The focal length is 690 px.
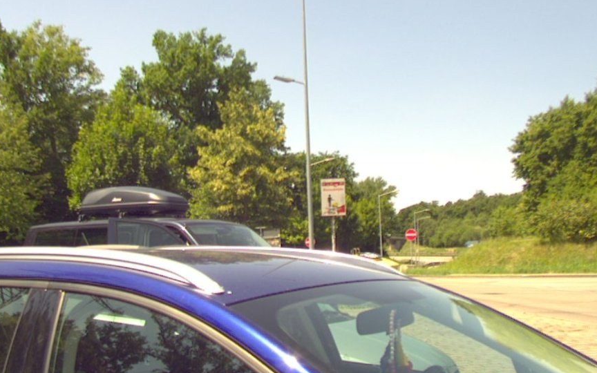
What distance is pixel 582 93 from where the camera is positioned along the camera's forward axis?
5337 centimetres

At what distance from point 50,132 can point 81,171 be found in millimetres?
16959

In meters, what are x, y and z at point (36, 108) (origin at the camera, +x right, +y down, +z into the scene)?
(-18.07, -5.27, 46.05)

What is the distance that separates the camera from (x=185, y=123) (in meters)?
73.7

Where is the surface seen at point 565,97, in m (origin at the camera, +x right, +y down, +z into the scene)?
(18.28, -5.90, 51.84)

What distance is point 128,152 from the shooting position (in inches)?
1345

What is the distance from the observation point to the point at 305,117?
1093 inches

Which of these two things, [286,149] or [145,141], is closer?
[286,149]

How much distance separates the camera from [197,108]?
7168 centimetres

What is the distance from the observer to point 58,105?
47777mm

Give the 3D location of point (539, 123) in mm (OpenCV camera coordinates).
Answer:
(16052, -4028, 50109)

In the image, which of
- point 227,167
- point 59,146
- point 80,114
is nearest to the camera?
point 227,167

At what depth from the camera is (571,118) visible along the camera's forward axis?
4969cm

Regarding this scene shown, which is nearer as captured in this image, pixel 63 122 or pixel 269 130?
pixel 269 130

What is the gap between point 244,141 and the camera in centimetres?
2443

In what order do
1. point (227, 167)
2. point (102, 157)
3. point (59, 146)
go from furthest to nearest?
point (59, 146) > point (102, 157) > point (227, 167)

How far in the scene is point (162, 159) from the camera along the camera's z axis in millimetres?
34677

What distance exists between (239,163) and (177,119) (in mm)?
49634

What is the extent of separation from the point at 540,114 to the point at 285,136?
116 ft

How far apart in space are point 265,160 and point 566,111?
109 ft

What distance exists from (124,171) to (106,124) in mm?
2889

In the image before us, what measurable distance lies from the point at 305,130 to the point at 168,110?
155ft

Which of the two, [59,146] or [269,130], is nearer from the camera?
[269,130]
